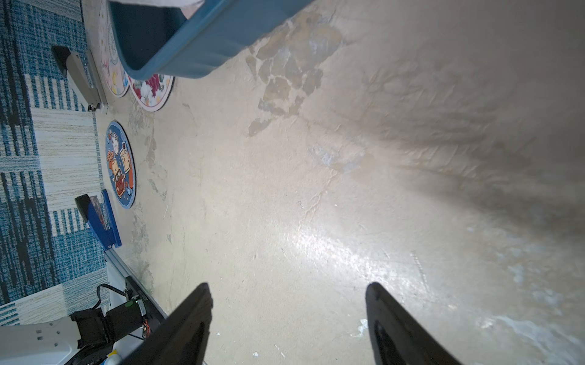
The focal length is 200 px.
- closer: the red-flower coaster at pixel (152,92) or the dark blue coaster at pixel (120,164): The red-flower coaster
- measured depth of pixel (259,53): 19 cm
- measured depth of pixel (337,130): 16 cm
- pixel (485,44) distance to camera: 11 cm
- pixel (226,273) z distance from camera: 28 cm
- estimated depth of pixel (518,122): 11 cm
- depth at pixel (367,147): 15 cm
